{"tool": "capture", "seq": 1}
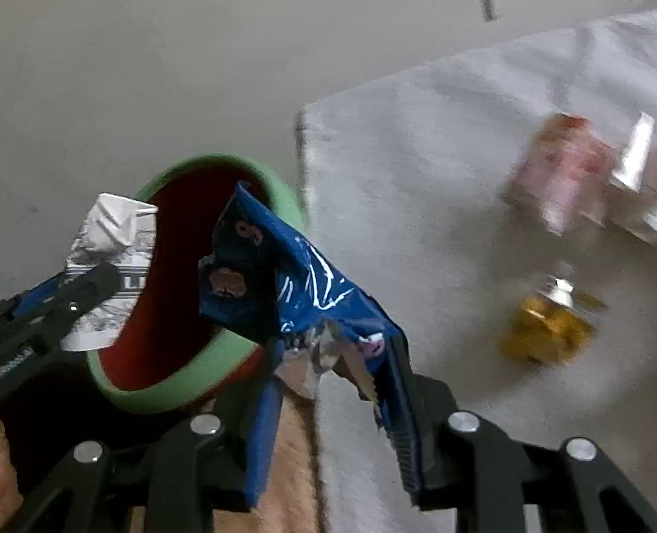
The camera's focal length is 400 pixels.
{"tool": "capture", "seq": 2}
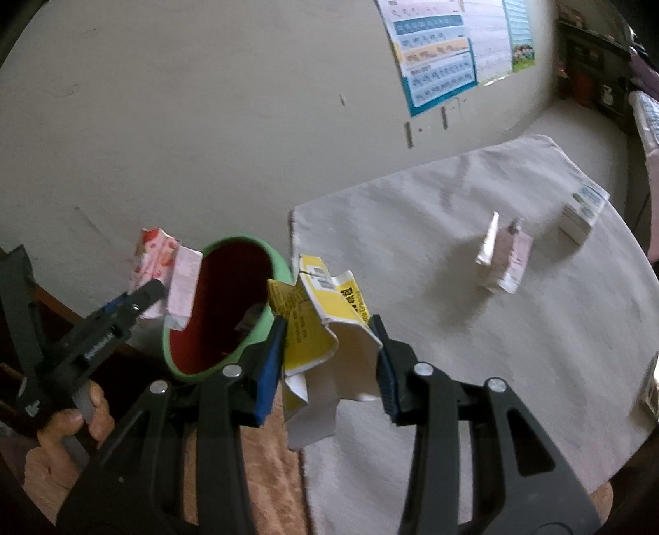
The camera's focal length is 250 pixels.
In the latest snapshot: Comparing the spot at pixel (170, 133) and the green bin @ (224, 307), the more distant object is the green bin @ (224, 307).
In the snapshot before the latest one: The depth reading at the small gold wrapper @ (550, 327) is 175 mm.
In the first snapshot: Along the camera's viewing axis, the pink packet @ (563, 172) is 208 mm out.
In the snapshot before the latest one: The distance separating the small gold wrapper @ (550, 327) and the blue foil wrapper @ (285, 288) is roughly 135 mm.
